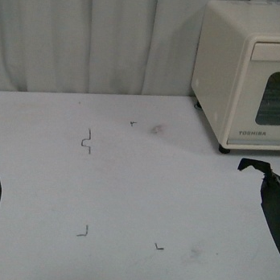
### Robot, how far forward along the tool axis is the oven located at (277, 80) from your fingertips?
310 millimetres

